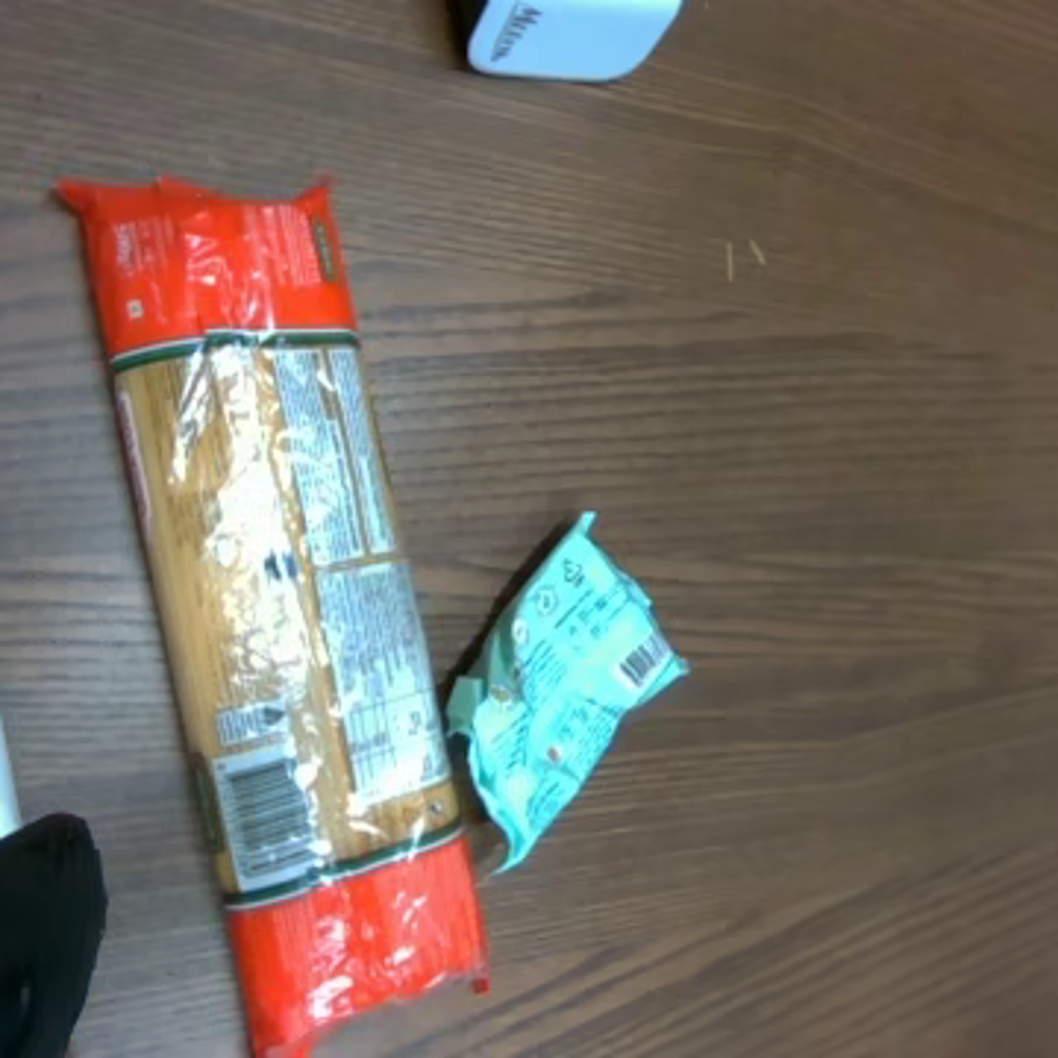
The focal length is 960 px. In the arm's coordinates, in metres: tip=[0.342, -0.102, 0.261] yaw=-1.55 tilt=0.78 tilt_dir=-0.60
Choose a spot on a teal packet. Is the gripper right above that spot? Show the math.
Teal packet: pixel (574, 662)
Spot straight below the gripper: (197, 732)
Offset right in the picture: about 0.136 m
Offset up in the picture: about 0.024 m
Picture right, in the arm's axes = (cos(yaw), sin(yaw)) = (cos(-1.55), sin(-1.55)) = (0.021, -1.000)
Picture up, in the arm's axes = (-sin(yaw), cos(yaw)) = (1.000, 0.021)
Move = offset right * picture right + offset up * picture up = 0.136 * (0.021, -1.000) + 0.024 * (1.000, 0.021) = (0.027, -0.135) m
Goal = tip + move = (0.342, -0.102) + (0.027, -0.135) = (0.369, -0.237) m
Length of the move = sqrt(0.027^2 + (-0.135)^2) = 0.138 m
Lined up (within 0.02 m)? 0.138 >= 0.02, so no
